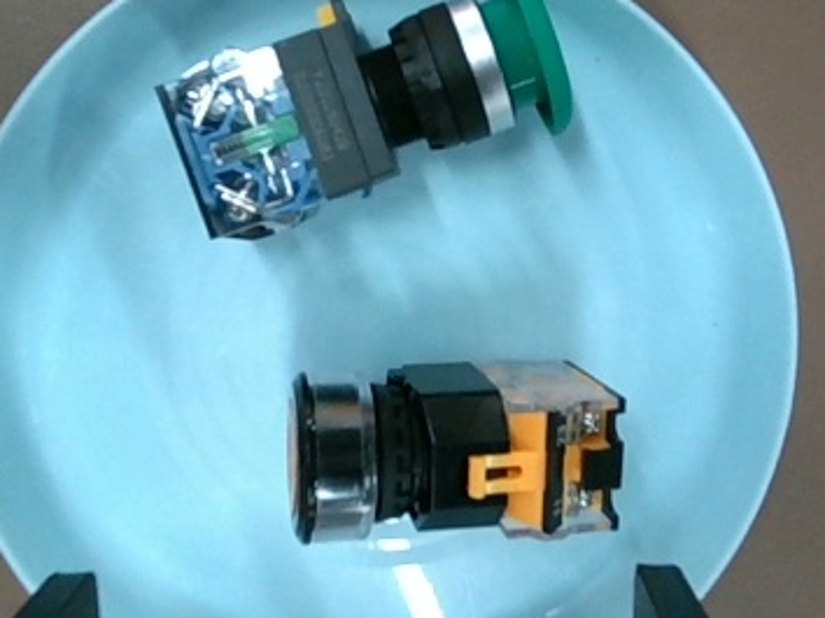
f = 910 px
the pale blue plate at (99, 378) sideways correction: Left 6.6 cm
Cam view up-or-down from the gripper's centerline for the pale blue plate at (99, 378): Up
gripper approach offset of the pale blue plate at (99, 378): 4.7 cm
